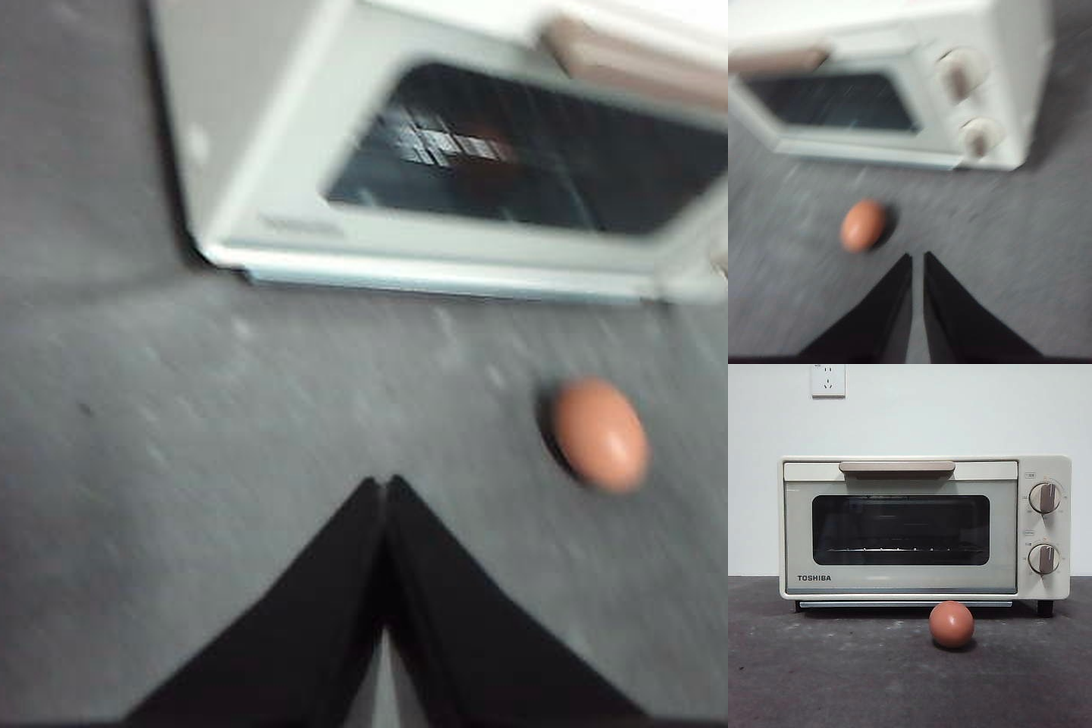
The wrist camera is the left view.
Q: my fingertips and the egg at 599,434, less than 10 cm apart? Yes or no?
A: no
